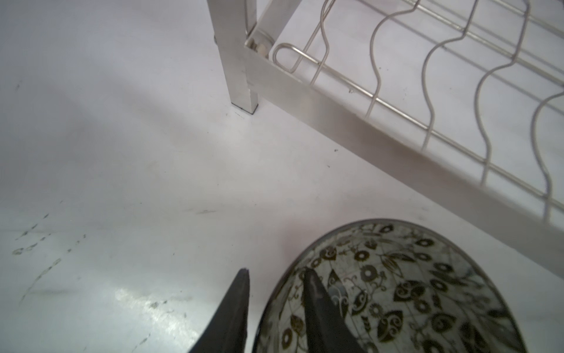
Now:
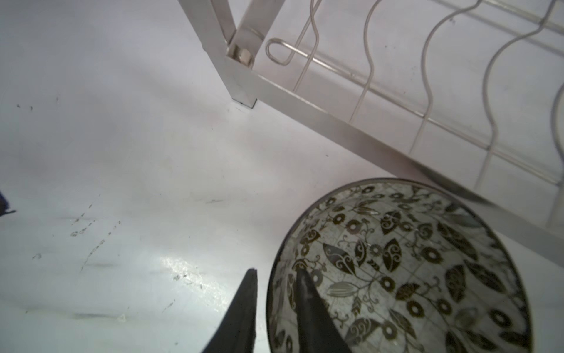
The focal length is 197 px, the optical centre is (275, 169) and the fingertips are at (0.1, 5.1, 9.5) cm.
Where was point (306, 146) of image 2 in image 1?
[308, 156]
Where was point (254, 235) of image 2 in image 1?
[249, 251]
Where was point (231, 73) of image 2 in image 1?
[245, 65]
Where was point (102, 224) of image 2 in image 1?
[60, 239]
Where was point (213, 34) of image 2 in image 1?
[234, 22]
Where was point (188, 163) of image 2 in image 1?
[177, 169]
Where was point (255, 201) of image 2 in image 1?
[251, 212]
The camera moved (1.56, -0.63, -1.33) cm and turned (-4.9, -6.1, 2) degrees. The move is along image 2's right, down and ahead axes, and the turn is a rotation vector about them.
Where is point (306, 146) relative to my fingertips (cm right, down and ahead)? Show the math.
Match in image 1: (308, 156)
Lens distortion: small
Corrected for the turn = (308, 156) rotated by (4.9, 6.1, -2) degrees = (330, 137)
Disparity in x = 330 - 306 = 24 px
Pixels from centre = 330 - 275 = 55 px
Depth = (focal length * move right - pixels from centre * move ahead) / disparity = (197 * 1.56 - 55 * (-1.33)) / 24 = (307.32 - (-73.15)) / 24 = 380.47 / 24 = 15.9 cm
Right of the camera = (x - centre x) * depth / focal length = (306 - 275) * 15.9 / 197 = 2.5 cm
Down from the camera = (y - centre y) * depth / focal length = (146 - 169) * 15.9 / 197 = -1.9 cm
Offset = (right, down, depth) - fingertips = (2.5, -1.9, 15.9) - (0.1, 5.1, 9.5) = (2.4, -7.0, 6.4) cm
Between the fingers? no
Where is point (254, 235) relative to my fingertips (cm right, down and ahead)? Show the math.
Match in image 1: (249, 251)
Lens distortion: small
Corrected for the turn = (249, 251) rotated by (4.9, 6.1, -2) degrees = (273, 232)
Disparity in x = 273 - 254 = 19 px
Pixels from centre = 273 - 275 = -2 px
Depth = (focal length * move right - pixels from centre * move ahead) / disparity = (197 * 1.56 - (-2) * (-1.33)) / 19 = (307.32 - 2.66) / 19 = 304.66 / 19 = 16.0 cm
Right of the camera ≈ -1.7 cm
Down from the camera ≈ 5.0 cm
Offset = (right, down, depth) - fingertips = (-1.7, 5.0, 16.0) - (0.1, 5.1, 9.5) = (-1.8, -0.1, 6.5) cm
Between the fingers? no
